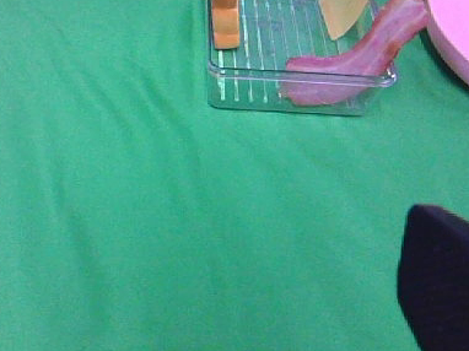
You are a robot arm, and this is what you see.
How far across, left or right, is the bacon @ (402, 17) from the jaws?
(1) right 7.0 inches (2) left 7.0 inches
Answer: (1) right 7.0 inches
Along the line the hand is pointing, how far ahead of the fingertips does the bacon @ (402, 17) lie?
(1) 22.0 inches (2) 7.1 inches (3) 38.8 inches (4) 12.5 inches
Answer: (4) 12.5 inches
